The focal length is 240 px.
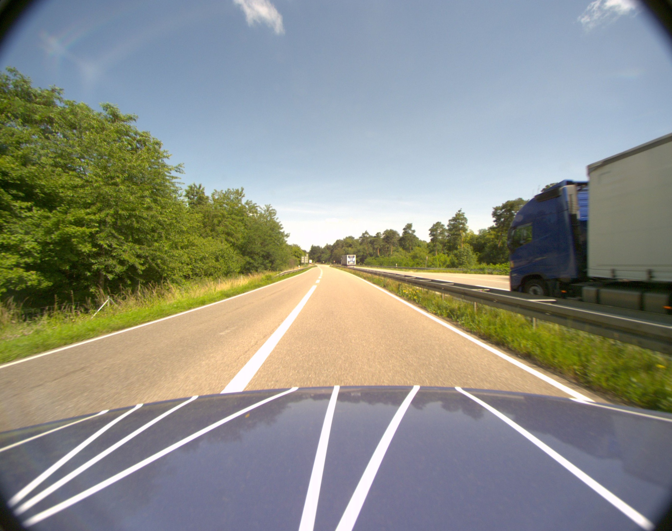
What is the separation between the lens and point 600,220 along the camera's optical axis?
5996 millimetres

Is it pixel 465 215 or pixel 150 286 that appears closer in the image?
pixel 150 286

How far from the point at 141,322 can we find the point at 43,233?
180 inches

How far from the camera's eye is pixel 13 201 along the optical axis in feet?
26.7

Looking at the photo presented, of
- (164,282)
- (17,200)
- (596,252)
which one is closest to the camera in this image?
(596,252)

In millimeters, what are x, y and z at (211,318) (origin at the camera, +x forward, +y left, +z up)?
(7730, 4105, -1656)

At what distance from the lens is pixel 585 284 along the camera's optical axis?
20.8 ft

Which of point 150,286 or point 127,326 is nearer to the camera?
point 127,326

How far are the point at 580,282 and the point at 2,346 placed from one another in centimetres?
1469

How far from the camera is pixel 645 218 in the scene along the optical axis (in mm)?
5079

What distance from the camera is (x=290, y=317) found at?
7.55m

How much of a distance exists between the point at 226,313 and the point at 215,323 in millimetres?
1588

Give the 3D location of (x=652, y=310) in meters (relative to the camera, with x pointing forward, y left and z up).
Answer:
(5.09, -6.80, -0.91)

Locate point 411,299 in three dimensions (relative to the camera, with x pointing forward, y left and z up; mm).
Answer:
(10330, -3250, -1361)

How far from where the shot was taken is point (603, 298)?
6.02 meters

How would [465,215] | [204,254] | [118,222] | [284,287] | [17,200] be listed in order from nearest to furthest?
[17,200]
[118,222]
[284,287]
[204,254]
[465,215]

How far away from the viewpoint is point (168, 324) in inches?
281

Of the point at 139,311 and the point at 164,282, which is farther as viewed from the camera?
the point at 164,282

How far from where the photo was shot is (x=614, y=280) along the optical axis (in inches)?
224

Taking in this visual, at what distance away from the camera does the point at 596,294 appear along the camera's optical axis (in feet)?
22.1

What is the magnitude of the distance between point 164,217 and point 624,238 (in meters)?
19.2

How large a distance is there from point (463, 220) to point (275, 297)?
237ft

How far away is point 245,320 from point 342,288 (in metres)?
10.3
